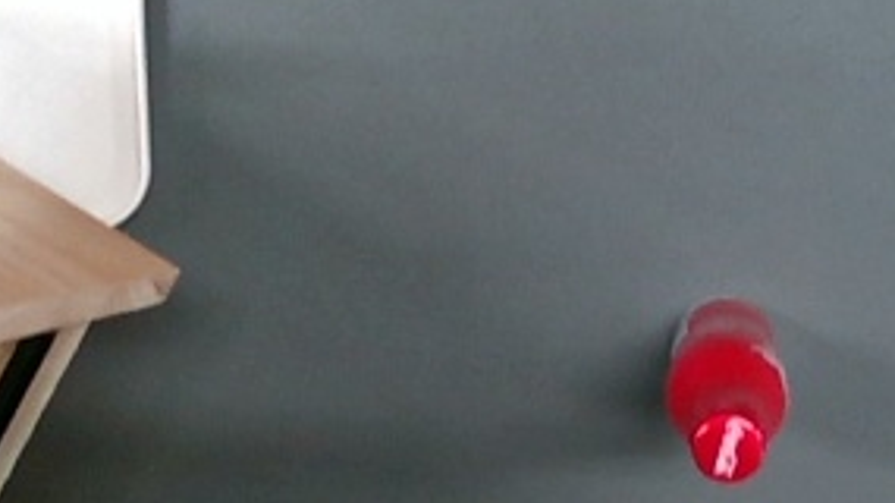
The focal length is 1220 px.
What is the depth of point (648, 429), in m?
0.636
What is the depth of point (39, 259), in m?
0.405
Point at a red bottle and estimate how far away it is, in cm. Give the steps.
Pixel: (723, 385)
Opposite edges: (667, 391), (786, 391)
Span in pixels = 786 - 667 = 119 px
Actual span ~ 4.8 cm
Depth = focal length * actual span / span in pixels = 1220 * 4.8 / 119 = 49.2 cm
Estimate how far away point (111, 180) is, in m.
0.635
